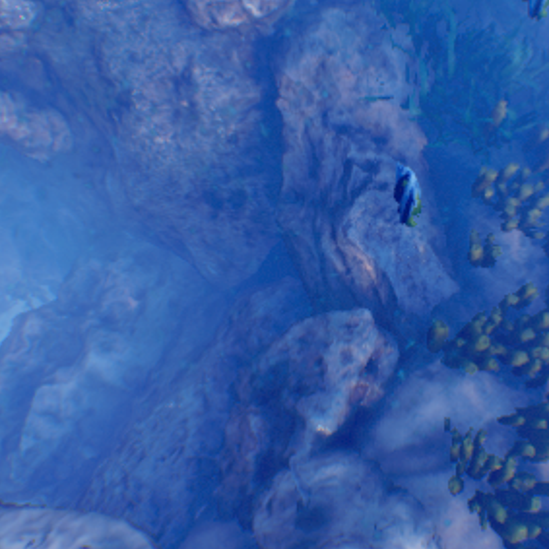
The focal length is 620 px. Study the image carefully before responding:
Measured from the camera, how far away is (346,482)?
22.9ft

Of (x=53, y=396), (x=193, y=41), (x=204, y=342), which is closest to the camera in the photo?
(x=193, y=41)

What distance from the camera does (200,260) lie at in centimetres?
1134

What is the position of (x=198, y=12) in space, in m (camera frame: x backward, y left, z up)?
(-8.49, 0.99, 3.59)

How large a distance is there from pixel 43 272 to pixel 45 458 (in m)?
5.84

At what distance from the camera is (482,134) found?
28.4ft

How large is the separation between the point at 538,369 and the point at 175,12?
7.15 m

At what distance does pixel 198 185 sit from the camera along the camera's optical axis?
1029 centimetres

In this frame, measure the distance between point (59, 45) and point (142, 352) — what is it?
17.7 feet

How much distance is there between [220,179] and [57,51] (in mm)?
3029

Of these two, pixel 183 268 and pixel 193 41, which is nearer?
pixel 193 41

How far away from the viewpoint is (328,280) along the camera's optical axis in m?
8.29

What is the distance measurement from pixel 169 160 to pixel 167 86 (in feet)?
3.88

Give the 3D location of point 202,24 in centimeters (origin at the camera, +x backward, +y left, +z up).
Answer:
(-860, 95, 347)

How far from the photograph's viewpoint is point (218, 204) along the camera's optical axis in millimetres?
10380

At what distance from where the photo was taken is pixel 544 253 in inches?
321

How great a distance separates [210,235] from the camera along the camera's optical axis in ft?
35.5

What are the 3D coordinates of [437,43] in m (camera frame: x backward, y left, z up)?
(-8.46, -2.35, 3.33)

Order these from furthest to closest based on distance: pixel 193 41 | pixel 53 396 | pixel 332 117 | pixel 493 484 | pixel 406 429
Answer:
pixel 53 396
pixel 193 41
pixel 332 117
pixel 406 429
pixel 493 484

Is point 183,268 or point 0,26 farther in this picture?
point 183,268

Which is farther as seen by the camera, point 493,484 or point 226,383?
point 226,383

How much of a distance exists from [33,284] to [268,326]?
8.79 meters

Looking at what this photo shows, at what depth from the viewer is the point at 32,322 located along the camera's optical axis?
12037mm
